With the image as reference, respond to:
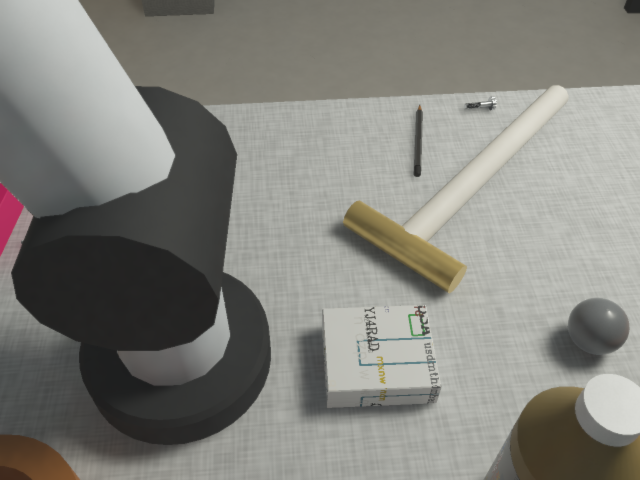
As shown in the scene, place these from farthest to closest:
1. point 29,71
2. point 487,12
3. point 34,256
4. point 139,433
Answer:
point 487,12 → point 139,433 → point 34,256 → point 29,71

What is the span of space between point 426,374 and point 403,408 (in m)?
0.032

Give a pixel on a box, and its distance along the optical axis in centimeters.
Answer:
[379,356], 45.6 centimeters

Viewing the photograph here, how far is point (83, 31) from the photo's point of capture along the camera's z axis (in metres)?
0.271

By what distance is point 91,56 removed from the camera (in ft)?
0.899

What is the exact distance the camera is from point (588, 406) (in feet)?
0.950

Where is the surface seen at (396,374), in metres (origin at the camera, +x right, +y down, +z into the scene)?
(0.054, 0.094, 0.447)

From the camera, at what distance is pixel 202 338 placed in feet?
1.338

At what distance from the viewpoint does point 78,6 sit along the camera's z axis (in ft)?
0.904

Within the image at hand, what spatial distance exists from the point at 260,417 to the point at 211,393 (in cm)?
4.7

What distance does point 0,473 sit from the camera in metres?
0.390

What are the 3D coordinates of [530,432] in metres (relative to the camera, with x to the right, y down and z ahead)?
(0.107, 0.098, 0.324)

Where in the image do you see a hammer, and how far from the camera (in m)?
(450, 200), 0.560 m

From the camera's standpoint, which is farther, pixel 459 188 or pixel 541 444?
pixel 459 188

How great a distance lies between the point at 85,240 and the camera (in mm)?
289

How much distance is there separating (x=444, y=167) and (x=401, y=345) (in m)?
0.226

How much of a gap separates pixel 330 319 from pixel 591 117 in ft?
1.283

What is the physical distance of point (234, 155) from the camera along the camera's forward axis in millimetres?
391

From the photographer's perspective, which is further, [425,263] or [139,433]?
[425,263]
